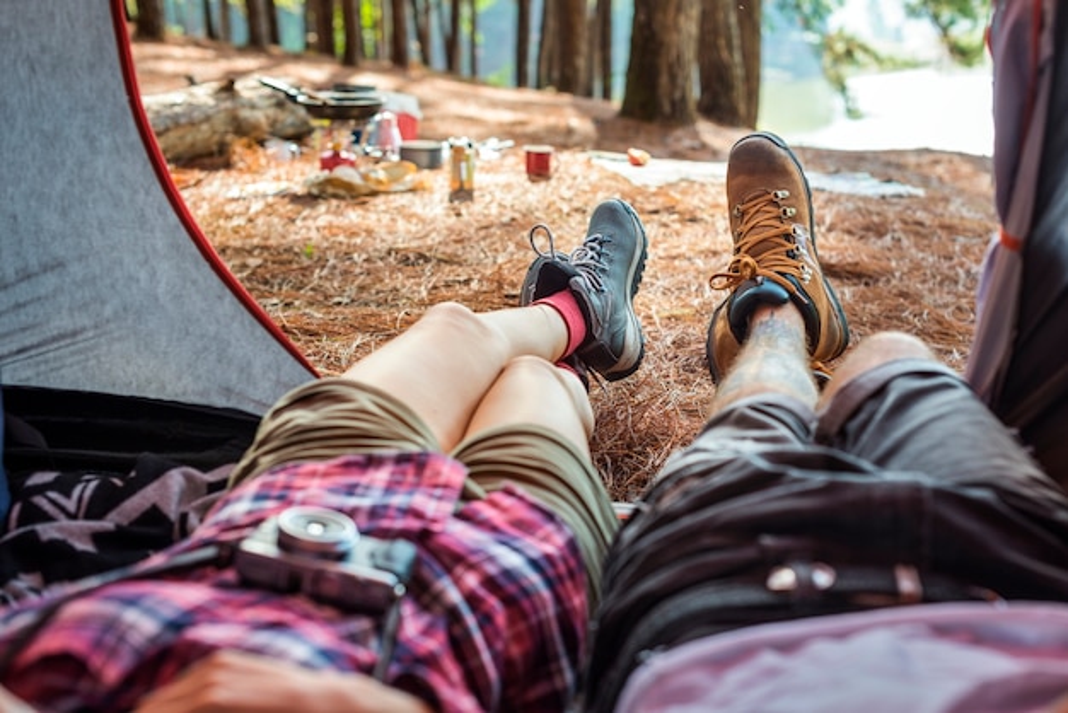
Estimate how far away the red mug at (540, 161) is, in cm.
418.8
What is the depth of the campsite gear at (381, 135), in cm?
444.5
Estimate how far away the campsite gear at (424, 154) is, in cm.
439.1
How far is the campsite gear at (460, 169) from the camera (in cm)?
393.0
